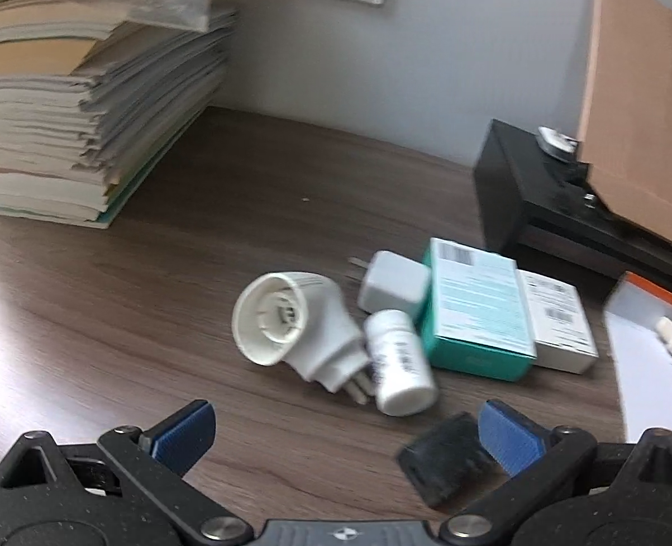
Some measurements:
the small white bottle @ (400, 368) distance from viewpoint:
8.4 in
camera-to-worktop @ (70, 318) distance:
9.0 in
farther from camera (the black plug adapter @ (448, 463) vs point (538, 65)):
Point (538, 65)
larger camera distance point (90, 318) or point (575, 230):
Point (575, 230)
